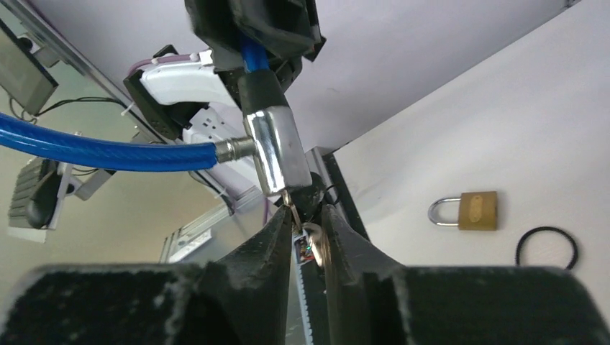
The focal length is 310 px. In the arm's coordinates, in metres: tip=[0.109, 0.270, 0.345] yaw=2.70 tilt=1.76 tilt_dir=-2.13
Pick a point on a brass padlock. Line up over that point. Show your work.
Brass padlock: pixel (477, 218)
Where the gripper would land: below the picture
Offset right in the picture: about 0.089 m
Offset up in the picture: about 0.210 m
Picture right, in the arm's axes = (cos(yaw), sin(yaw)) = (cos(2.70), sin(2.70)) = (-0.904, 0.427)
Picture up, in the arm's axes = (-sin(yaw), cos(yaw)) = (-0.427, -0.904)
Move = offset right * picture right + offset up * picture up = 0.089 * (-0.904, 0.427) + 0.210 * (-0.427, -0.904) = (-0.170, -0.152) m
New position = tip + move = (0.109, 0.270) + (-0.170, -0.152) = (-0.061, 0.118) m
Distance to move = sqrt((-0.170)^2 + (-0.152)^2) = 0.228 m
Lined up before moving (within 0.02 m)? 0.228 >= 0.02, so no
